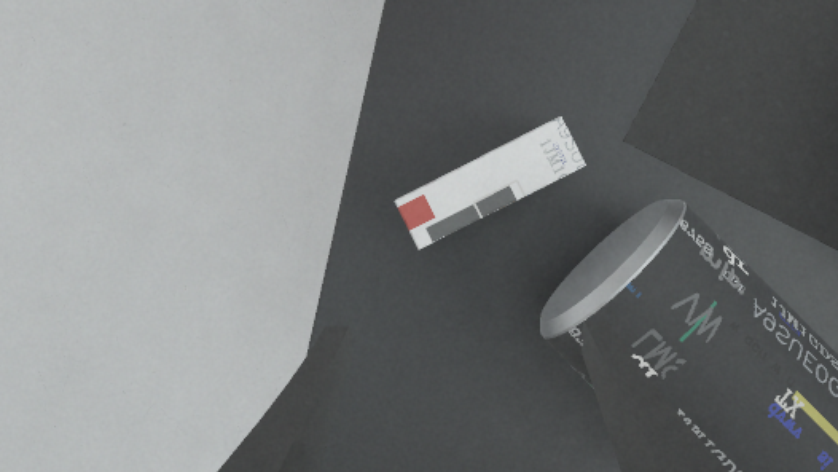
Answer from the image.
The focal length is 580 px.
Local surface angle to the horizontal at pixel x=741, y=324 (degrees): 24
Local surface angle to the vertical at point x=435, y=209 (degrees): 90
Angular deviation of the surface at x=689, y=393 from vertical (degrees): 70
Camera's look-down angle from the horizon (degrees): 81
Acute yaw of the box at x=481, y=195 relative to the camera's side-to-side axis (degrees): 27
